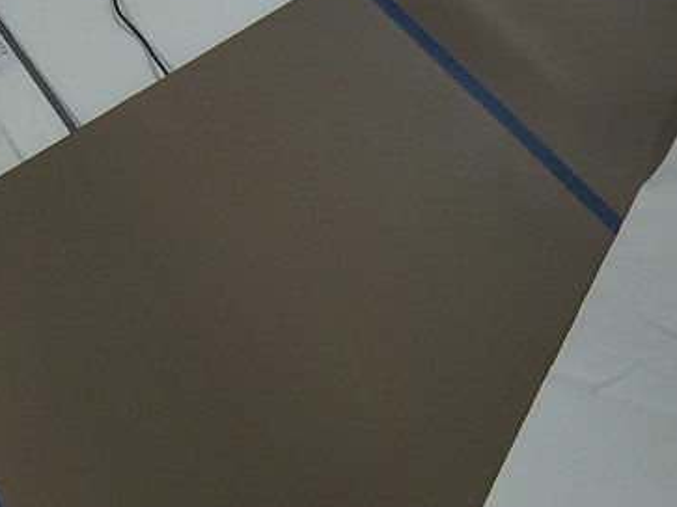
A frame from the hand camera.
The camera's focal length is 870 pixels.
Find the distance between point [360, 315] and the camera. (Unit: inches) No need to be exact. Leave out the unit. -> 21
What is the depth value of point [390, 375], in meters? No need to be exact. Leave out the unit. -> 0.50
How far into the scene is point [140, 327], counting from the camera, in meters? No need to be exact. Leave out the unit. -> 0.53
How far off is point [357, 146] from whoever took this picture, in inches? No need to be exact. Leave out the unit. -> 23
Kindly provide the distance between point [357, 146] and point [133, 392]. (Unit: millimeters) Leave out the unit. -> 218
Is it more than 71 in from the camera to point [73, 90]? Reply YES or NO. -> NO.
